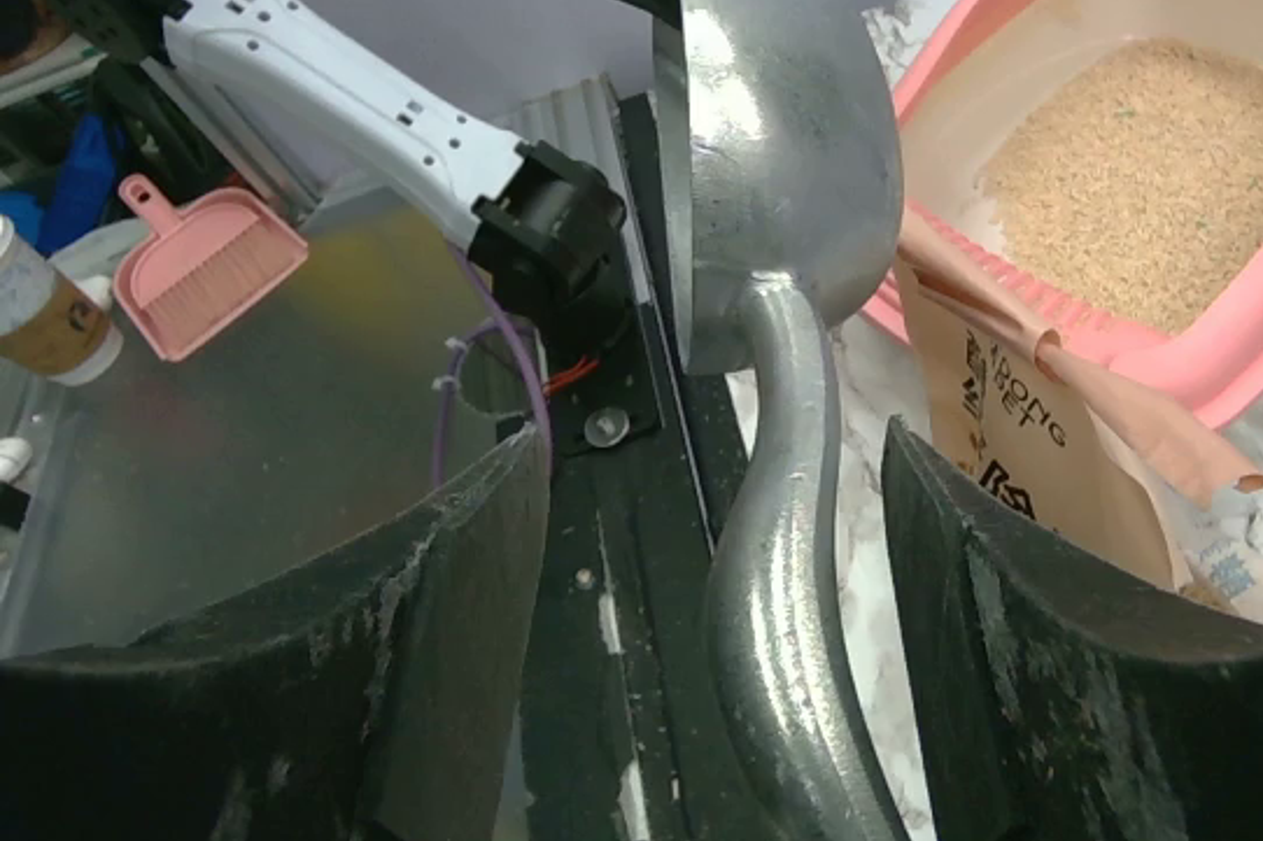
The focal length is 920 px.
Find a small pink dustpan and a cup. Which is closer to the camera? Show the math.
Small pink dustpan: pixel (210, 257), depth ≈ 78.6 cm
Cup: pixel (47, 315), depth ≈ 70.6 cm
Depths: 70.6 < 78.6
Closer: cup
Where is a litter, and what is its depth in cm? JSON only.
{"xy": [1189, 175], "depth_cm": 58.7}
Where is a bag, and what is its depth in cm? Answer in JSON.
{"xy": [1026, 443], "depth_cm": 27.0}
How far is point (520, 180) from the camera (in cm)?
53.6
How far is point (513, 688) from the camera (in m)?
0.122
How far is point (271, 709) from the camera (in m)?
0.062
